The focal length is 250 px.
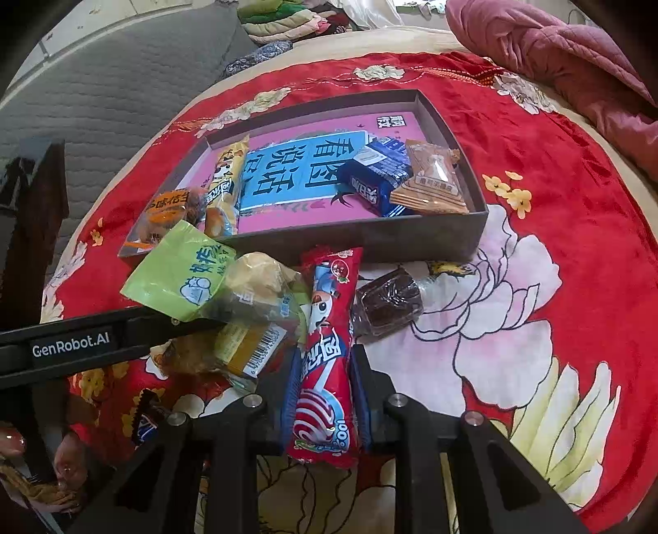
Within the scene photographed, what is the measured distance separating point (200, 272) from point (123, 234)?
303 millimetres

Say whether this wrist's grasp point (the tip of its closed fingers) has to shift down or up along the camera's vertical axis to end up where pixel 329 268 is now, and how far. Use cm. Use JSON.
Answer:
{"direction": "up", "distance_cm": 4.6}

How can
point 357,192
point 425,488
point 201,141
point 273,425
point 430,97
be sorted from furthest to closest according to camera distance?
point 201,141
point 430,97
point 357,192
point 273,425
point 425,488

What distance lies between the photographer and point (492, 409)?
0.276ft

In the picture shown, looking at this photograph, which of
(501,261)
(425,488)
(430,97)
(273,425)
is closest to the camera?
(425,488)

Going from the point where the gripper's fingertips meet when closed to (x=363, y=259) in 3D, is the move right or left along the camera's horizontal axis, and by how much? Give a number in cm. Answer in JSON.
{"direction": "right", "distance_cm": 2.1}

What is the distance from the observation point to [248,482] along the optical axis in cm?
4.7

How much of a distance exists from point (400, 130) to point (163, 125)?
2.928 feet

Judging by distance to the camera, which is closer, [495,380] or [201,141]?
[495,380]

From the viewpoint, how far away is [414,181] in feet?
0.36

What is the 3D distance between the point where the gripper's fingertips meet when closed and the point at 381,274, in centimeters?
5.5

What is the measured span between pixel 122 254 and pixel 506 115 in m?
0.47

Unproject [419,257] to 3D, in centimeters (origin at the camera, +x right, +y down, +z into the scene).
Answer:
(5.4, -1.7, 13.9)

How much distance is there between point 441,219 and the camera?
113 mm

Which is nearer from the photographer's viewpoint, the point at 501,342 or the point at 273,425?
the point at 273,425

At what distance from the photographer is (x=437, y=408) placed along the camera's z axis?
0.313 ft

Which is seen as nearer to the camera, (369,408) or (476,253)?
(369,408)

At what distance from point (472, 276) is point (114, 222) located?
1.533ft

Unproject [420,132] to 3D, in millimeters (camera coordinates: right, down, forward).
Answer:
(94, -154, 205)

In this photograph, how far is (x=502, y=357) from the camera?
97 mm

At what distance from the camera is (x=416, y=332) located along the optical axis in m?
0.12

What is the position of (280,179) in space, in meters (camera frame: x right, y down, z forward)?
(-0.041, -0.099, 0.213)

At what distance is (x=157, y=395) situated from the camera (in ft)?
0.41

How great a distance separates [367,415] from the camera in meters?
0.07

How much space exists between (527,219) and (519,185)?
0.137 feet

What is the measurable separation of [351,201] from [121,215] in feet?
1.20

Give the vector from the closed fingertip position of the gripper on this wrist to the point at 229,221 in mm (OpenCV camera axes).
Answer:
(-73, -85, 44)
